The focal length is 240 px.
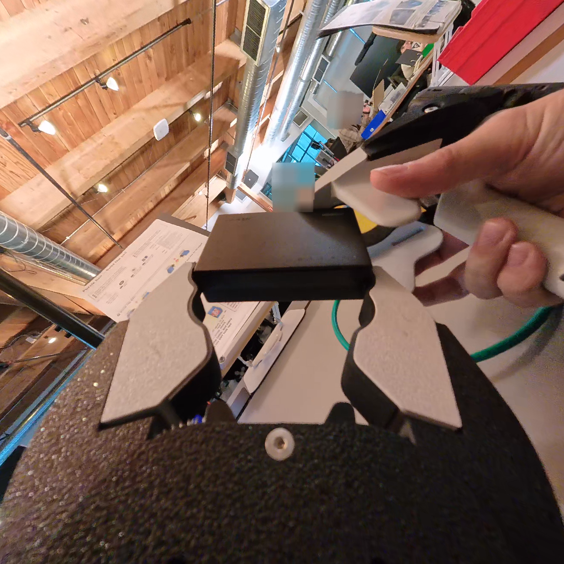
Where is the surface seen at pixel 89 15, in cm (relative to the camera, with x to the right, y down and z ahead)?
(-161.6, -223.6, 198.3)

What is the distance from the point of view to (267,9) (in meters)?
2.861

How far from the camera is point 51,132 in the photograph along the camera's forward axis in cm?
235.0

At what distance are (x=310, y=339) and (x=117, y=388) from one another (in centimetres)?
39.6

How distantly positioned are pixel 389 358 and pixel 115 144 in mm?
4109

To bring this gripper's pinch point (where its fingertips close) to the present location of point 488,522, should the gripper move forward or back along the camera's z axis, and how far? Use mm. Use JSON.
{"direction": "back", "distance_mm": 104}

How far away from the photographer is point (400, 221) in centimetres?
11.2

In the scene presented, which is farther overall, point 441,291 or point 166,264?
point 166,264

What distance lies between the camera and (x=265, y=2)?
2.820m

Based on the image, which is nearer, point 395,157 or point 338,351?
point 395,157

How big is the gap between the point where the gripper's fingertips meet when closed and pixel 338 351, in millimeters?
231

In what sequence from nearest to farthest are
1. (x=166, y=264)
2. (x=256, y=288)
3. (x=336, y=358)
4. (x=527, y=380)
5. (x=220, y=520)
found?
(x=220, y=520) → (x=256, y=288) → (x=527, y=380) → (x=336, y=358) → (x=166, y=264)

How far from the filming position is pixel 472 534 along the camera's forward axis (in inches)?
1.51

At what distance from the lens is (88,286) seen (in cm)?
59.9

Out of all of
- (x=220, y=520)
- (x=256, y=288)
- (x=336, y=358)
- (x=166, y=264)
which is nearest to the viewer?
(x=220, y=520)

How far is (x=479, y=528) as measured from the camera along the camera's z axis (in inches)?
1.53

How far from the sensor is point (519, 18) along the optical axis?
44.9 centimetres

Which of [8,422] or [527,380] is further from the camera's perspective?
[8,422]

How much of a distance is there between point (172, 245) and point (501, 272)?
2.127 feet

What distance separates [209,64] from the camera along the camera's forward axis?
3.713m

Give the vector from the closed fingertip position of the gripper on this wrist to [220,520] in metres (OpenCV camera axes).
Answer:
(-0.010, 0.050, -0.104)

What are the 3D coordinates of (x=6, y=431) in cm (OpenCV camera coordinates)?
(-548.0, 298.1, 470.3)

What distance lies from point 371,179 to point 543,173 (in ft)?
0.237

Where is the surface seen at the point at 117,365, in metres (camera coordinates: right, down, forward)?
(-0.048, 0.024, 0.069)

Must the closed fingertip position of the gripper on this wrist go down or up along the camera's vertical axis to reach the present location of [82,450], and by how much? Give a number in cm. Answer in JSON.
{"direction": "down", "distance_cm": 4.7}

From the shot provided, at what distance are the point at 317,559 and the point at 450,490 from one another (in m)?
0.026
